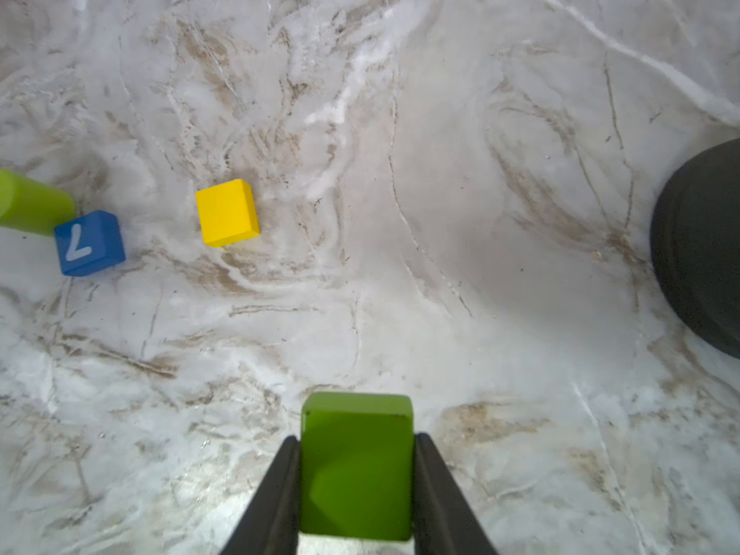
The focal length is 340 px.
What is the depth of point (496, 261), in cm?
19.6
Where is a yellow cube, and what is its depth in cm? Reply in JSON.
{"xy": [227, 207], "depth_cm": 19.8}
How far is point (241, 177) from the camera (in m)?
0.216
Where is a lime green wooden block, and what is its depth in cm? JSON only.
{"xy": [13, 201], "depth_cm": 18.5}
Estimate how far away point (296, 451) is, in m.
0.086
